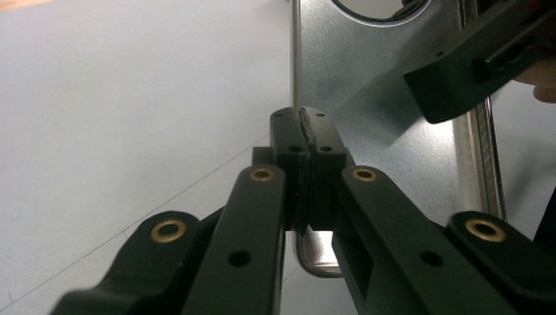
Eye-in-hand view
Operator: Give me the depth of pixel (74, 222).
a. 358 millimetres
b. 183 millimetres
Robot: b
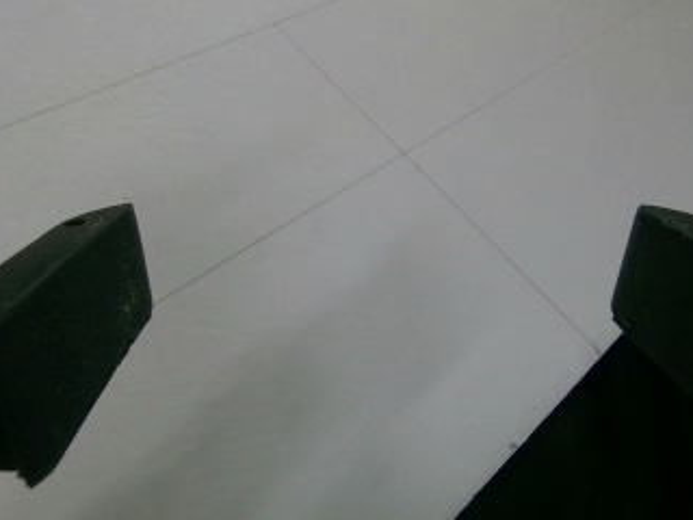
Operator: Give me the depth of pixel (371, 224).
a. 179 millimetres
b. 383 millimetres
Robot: a
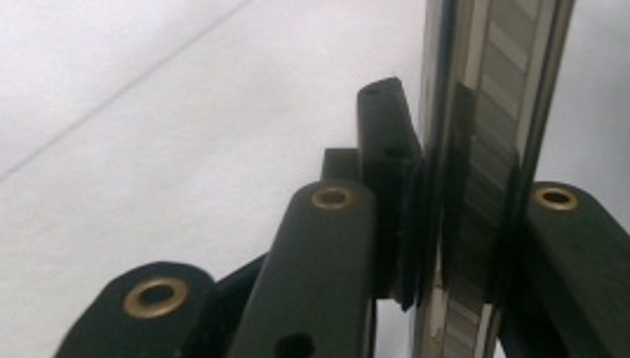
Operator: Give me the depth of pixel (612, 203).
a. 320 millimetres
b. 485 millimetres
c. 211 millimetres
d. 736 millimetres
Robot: c
